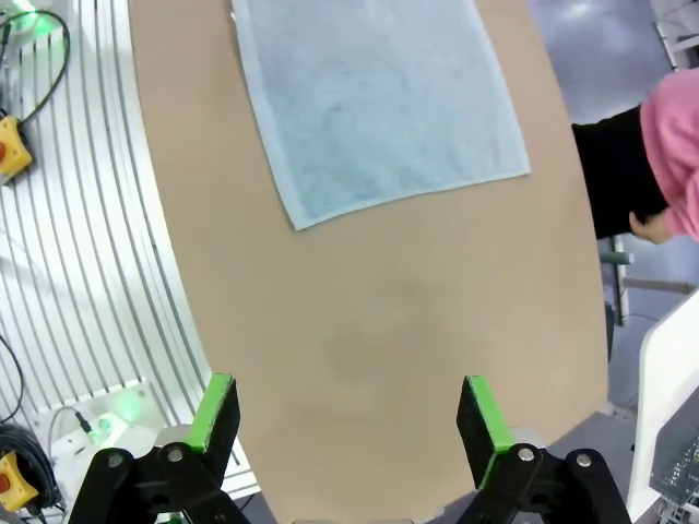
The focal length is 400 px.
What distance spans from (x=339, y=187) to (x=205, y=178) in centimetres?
14.8

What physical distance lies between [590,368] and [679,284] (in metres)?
1.442

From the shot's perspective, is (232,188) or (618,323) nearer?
(232,188)

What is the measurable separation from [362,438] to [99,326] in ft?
1.313

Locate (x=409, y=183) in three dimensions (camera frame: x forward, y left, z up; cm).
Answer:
(46.2, -6.8, 10.3)

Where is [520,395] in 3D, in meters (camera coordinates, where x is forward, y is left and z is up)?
(0.534, -0.250, -0.187)

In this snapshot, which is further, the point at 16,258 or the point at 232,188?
the point at 16,258

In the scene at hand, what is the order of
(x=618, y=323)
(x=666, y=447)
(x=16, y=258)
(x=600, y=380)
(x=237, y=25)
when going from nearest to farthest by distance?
(x=237, y=25)
(x=16, y=258)
(x=600, y=380)
(x=666, y=447)
(x=618, y=323)

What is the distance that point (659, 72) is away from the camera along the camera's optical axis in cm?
193.3

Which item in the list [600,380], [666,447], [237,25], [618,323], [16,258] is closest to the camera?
[237,25]

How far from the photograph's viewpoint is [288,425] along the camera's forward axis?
43.8 centimetres

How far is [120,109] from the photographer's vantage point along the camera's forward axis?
1.574 ft

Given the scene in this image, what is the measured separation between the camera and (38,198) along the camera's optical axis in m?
0.452

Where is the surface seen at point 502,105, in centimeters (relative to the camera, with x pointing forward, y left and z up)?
(49.8, -21.3, 23.3)

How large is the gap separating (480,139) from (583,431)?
1907 millimetres

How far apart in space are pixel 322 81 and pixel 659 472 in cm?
112.6

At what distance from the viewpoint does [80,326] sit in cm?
48.2

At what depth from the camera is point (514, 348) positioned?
1.716 ft

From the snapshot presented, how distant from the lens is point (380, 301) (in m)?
0.461

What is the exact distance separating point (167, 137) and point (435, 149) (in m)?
0.316

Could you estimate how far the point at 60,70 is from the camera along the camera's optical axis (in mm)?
440

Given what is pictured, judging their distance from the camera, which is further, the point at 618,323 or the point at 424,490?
the point at 618,323

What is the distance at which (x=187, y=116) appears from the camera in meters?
0.388
